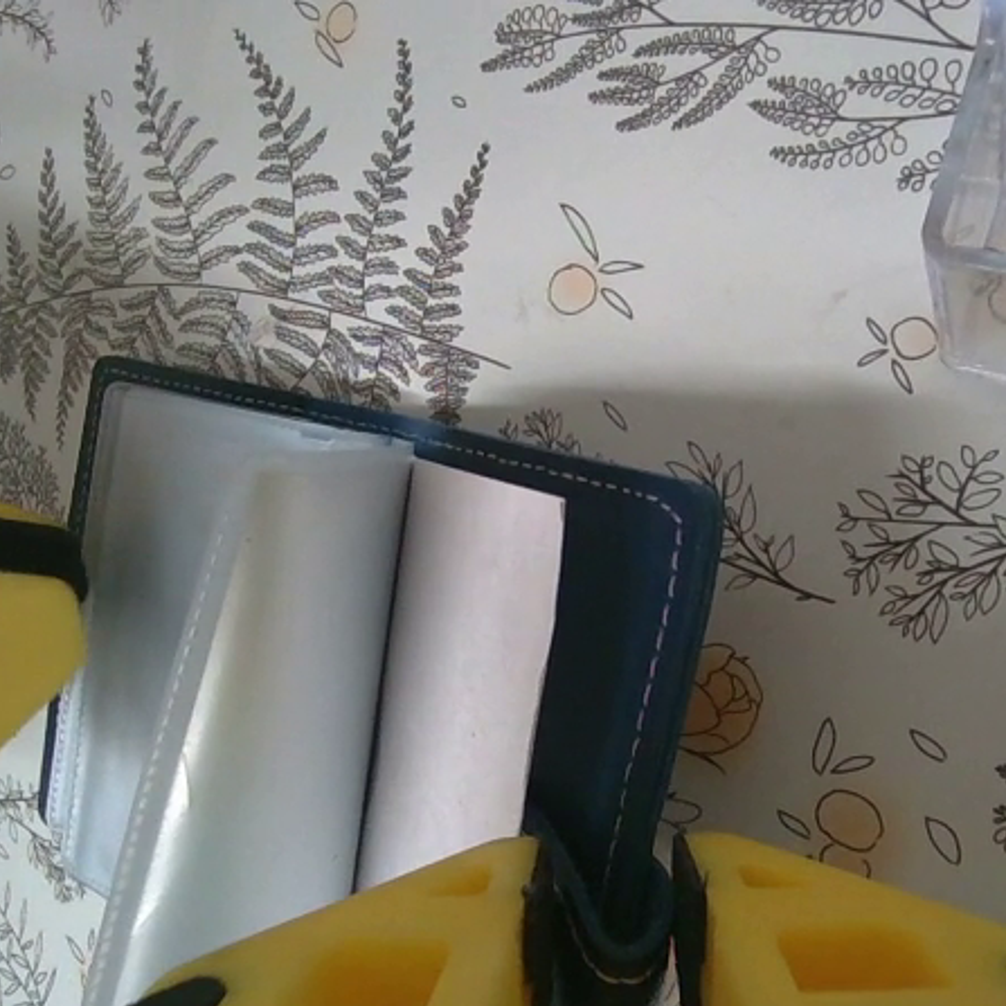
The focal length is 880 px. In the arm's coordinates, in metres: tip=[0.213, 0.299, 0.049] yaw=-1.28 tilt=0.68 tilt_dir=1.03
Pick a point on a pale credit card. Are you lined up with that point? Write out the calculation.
Pale credit card: pixel (466, 656)
Where the gripper would land if lowered vertically: (614, 874)
Error right in the picture ≈ -0.020 m
Error up in the picture ≈ 0.023 m
Picture right, in the arm's axes = (cos(yaw), sin(yaw)) = (cos(-1.28), sin(-1.28)) = (0.287, -0.958)
Picture up, in the arm's axes = (-sin(yaw), cos(yaw)) = (0.958, 0.287)
Move = error right × picture right + error up × picture up = -0.020 × (0.287, -0.958) + 0.023 × (0.958, 0.287) = (0.016, 0.026) m
Goal = tip + move = (0.213, 0.299) + (0.016, 0.026) = (0.229, 0.325) m
Length of the move = √(0.016² + 0.026²) = 0.031 m
Lined up (within 0.02 m)? 0.031 ≥ 0.02, so no
